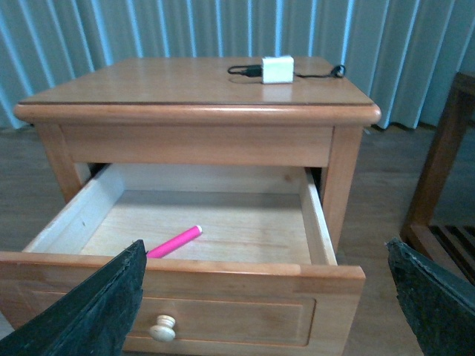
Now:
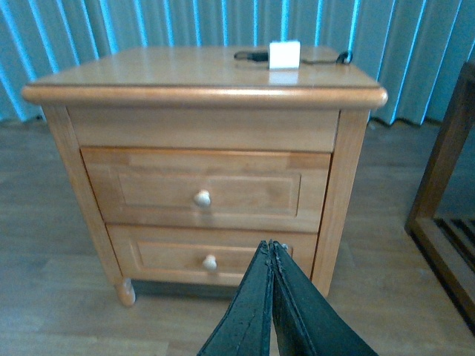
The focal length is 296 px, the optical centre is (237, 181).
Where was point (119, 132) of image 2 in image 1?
[113, 148]
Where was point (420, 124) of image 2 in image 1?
[414, 128]
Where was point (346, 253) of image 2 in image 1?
[342, 261]
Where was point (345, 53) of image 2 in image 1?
[338, 66]
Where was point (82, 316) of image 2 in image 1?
hidden
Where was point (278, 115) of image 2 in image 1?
[273, 131]
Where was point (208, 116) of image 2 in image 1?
[203, 133]
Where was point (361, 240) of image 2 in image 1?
[357, 248]
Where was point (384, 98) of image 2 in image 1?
[377, 114]
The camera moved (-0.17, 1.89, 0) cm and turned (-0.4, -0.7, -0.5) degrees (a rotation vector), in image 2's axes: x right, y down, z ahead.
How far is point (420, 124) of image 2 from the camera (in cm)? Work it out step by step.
Match in image 1: (414, 128)
Lens distortion: small
Corrected for the turn = (414, 128) rotated by (0.4, 0.7, 0.5) degrees = (420, 127)
Disparity in y = 127 − 124 = 3 px, too small to triangulate
Depth ≈ 158.1 cm
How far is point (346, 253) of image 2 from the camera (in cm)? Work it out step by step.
Match in image 1: (342, 261)
Lens distortion: small
Corrected for the turn = (342, 261) rotated by (0.4, 0.7, 0.5) degrees = (345, 260)
Disparity in y = 260 − 253 = 7 px, too small to triangulate
Depth ≈ 79.1 cm
